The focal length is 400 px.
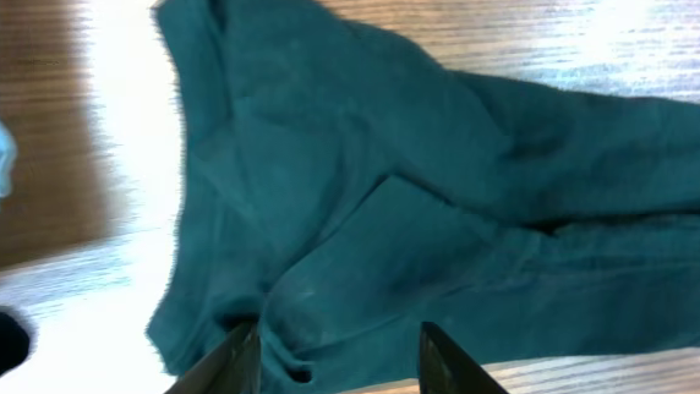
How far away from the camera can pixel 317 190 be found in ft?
0.62

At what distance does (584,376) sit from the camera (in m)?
0.26

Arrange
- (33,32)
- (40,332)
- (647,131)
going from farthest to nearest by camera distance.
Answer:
(647,131) > (40,332) > (33,32)

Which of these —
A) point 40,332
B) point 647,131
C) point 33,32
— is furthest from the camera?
point 647,131

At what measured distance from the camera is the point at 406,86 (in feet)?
0.59

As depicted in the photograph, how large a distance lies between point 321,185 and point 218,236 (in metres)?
0.06

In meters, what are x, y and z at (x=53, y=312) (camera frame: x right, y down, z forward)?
(-0.142, 0.055, 0.185)

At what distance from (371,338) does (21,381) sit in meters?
0.18

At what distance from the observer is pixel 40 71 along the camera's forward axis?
0.512 feet

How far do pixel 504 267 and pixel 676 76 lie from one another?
13.0 centimetres

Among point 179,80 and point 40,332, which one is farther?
point 40,332

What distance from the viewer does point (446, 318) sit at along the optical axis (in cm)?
22.6

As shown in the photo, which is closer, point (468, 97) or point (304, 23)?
point (304, 23)

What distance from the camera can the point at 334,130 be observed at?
0.598 ft

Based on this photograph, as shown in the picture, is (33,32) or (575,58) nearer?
(33,32)

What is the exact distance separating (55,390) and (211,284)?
3.91 inches

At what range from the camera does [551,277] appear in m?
0.23

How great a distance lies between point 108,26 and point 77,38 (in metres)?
0.01

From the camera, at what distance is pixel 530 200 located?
8.32 inches

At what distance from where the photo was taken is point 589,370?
255 millimetres

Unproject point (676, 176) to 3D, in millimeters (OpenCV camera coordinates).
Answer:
(181, -11, 221)

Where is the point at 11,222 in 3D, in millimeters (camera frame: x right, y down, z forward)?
(-149, 11, 170)

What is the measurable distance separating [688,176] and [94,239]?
1.018ft
